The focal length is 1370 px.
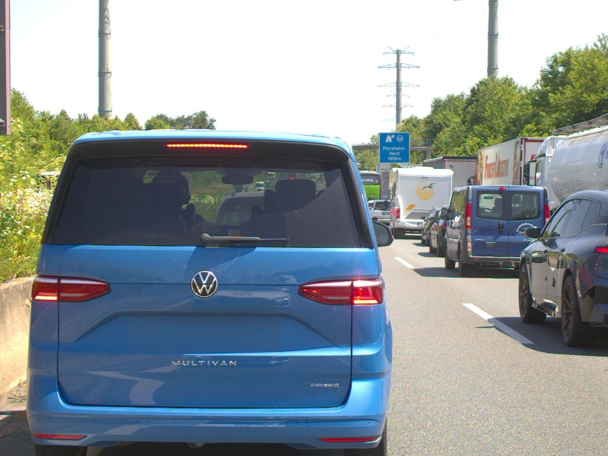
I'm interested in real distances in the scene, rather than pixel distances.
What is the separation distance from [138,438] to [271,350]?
76 cm

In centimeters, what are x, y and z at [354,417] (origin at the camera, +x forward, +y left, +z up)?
(665, -25, -91)

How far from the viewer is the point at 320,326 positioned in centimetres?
668

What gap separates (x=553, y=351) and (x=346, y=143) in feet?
24.4

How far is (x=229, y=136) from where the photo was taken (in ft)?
23.4

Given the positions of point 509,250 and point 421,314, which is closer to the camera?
point 421,314

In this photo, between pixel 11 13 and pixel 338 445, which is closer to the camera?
pixel 338 445

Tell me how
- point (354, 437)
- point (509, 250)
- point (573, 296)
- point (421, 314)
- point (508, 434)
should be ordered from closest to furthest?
point (354, 437) → point (508, 434) → point (573, 296) → point (421, 314) → point (509, 250)

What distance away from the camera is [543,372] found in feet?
40.5

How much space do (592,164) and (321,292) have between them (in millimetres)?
30049

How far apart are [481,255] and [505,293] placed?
17.6 feet

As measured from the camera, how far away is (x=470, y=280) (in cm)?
2710

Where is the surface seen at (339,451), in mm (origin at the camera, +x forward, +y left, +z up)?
(6661, -175, -1079)

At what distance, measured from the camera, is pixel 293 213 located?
6791 millimetres

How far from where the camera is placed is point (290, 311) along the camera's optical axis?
664 centimetres

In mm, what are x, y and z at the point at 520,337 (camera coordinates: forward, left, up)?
(15540, -2463, -1233)

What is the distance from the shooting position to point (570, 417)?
9696 millimetres

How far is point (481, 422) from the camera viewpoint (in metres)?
9.49

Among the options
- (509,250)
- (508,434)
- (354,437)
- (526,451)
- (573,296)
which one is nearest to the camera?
(354,437)

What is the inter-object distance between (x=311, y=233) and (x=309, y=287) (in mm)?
272

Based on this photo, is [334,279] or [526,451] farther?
[526,451]

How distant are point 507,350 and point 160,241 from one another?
8.18 metres

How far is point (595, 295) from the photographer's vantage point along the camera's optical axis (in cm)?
1390
